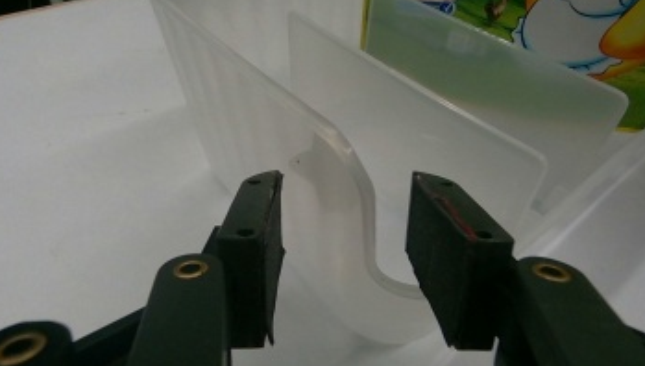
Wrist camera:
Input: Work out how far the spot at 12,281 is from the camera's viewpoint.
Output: 5.9 in
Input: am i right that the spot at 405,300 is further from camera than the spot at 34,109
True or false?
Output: false
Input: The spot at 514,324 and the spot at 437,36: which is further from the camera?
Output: the spot at 437,36
